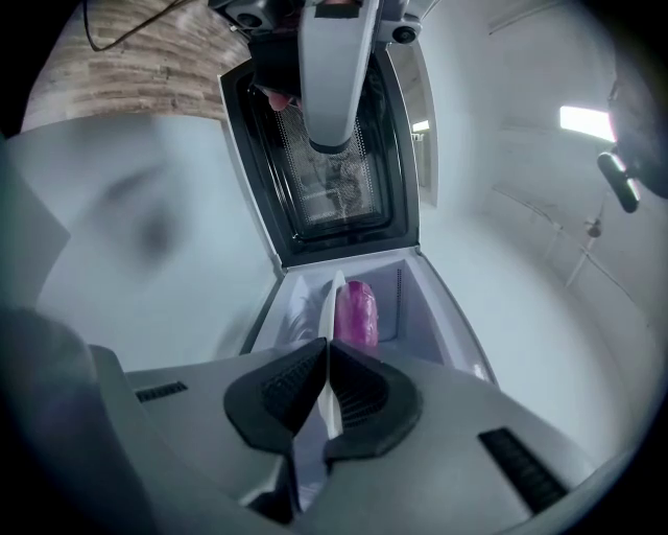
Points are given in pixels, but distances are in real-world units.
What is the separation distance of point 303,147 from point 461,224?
276.3cm

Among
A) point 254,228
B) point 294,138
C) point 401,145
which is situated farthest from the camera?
point 254,228

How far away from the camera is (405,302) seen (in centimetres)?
27.6

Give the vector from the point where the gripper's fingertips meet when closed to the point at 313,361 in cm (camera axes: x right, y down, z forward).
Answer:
(-0.4, 1.0, -1.4)

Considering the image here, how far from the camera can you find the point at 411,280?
215 mm

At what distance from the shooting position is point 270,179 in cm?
21.3

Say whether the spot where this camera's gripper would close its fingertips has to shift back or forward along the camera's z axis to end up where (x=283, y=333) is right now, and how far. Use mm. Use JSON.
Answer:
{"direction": "forward", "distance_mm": 86}

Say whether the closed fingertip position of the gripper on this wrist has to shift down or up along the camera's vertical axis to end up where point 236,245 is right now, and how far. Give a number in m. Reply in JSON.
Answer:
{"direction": "up", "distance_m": 0.078}

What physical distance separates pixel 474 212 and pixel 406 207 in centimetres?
308.5

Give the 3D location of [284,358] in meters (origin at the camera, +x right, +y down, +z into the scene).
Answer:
(-0.026, 0.054, 0.080)

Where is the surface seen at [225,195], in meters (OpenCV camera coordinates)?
(-0.145, -0.093, 0.185)

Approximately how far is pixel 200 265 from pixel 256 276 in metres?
0.09

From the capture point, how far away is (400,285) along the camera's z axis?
267 mm

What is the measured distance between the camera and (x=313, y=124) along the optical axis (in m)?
0.07

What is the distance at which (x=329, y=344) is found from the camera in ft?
0.37

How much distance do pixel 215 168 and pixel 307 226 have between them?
161mm

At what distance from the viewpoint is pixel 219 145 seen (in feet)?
0.55

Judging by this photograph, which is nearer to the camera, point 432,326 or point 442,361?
point 442,361

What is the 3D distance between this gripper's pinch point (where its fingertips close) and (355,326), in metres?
0.05

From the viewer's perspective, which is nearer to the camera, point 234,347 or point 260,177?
point 234,347

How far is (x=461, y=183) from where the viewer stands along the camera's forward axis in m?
1.85

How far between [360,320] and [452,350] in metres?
0.09

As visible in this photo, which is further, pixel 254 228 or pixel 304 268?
pixel 304 268

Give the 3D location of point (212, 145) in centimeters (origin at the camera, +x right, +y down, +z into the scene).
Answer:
(-16.2, -16.1, 15.5)

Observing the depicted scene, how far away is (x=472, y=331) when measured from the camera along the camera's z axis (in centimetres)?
11.3

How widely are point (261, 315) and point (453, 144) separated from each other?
2.83m

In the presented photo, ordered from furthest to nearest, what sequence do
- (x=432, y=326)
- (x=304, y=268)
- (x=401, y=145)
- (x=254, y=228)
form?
(x=304, y=268) > (x=254, y=228) > (x=401, y=145) > (x=432, y=326)
